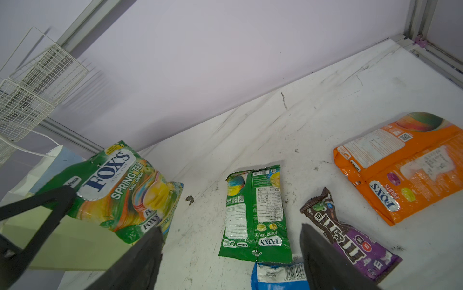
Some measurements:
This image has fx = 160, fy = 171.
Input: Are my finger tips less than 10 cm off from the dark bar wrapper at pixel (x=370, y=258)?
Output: No.
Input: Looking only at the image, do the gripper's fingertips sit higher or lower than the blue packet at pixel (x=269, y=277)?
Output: Higher.
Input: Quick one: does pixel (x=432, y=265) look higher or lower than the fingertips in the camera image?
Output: Lower.
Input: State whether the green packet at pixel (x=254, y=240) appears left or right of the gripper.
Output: right
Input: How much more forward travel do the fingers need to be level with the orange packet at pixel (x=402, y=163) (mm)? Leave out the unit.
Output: 132
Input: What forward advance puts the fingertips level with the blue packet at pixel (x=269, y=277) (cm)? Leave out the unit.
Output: 7.6
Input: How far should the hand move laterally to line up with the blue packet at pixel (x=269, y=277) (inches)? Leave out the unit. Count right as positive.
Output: +2.6
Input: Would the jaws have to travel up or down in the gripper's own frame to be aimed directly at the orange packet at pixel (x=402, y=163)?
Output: down
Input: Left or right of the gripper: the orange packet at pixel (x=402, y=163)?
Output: right
